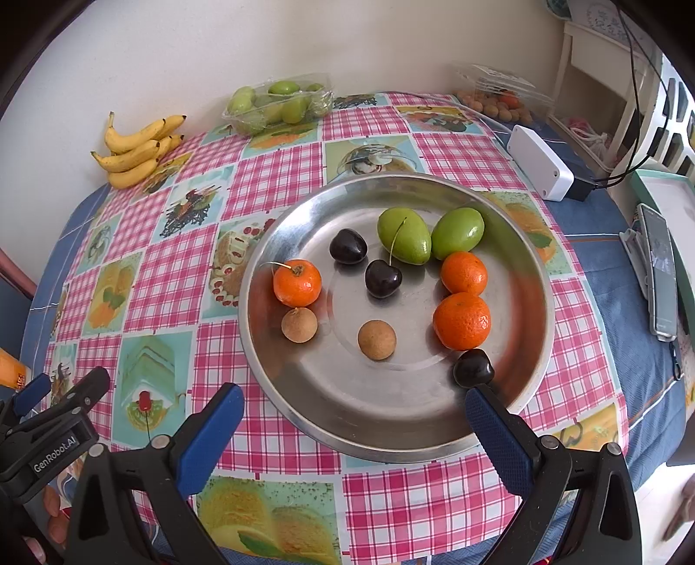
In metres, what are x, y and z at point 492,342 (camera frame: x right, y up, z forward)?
(0.107, -0.027, 0.183)

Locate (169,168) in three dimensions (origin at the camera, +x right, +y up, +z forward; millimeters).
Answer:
(-348, 262, 370)

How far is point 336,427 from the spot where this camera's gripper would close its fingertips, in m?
0.04

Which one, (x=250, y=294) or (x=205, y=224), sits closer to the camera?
(x=250, y=294)

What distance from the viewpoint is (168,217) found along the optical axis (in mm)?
297

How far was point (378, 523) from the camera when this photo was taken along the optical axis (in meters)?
0.13

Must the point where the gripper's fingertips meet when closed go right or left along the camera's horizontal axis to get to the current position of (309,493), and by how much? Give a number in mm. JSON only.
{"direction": "left", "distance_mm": 30}

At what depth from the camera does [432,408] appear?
0.551ft

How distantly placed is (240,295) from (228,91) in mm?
487

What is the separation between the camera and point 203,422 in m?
0.07

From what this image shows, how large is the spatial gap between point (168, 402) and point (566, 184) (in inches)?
18.81

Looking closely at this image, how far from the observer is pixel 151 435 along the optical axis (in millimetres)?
171

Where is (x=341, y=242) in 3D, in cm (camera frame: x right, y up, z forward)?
(-0.9, 5.2, 21.3)

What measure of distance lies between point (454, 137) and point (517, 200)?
13.9 cm

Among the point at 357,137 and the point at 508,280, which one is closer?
the point at 508,280

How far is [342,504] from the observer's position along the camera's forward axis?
143 millimetres

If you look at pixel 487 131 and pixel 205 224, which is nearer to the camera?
pixel 205 224

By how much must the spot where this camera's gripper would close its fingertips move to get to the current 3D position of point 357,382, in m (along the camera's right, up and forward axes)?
(0.002, -0.017, 0.054)

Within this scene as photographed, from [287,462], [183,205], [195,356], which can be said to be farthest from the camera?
[183,205]

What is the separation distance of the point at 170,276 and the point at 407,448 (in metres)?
0.28

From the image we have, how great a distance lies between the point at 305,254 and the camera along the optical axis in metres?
0.23

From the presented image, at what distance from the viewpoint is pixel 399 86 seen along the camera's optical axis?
389 mm

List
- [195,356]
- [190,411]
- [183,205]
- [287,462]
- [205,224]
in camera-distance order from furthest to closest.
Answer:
[183,205]
[205,224]
[195,356]
[190,411]
[287,462]

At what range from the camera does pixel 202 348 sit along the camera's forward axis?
20.6 centimetres

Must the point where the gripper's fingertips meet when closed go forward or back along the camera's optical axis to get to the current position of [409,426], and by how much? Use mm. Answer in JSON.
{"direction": "forward", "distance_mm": 30}

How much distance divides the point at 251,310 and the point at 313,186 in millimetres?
173

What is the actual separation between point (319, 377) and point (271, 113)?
398 millimetres
